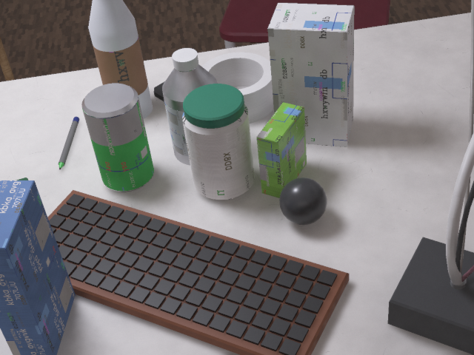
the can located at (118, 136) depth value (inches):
35.2
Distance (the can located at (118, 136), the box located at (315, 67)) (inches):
9.6
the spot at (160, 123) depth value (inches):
41.5
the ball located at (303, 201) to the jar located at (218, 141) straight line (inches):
4.5
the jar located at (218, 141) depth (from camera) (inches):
33.9
